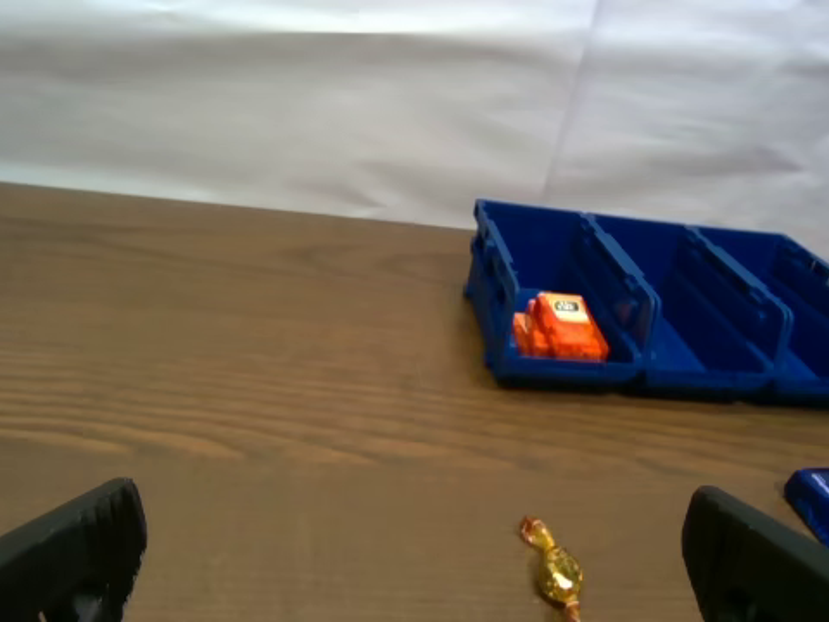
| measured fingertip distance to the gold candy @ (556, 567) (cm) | 20.8 |
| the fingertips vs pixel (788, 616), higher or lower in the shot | higher |
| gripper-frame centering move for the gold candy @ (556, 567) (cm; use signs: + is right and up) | [6.7, -15.6] |
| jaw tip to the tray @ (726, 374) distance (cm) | 37.0 |
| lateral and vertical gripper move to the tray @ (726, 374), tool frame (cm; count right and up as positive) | [20.9, -13.8] |
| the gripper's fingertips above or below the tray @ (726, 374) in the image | below |
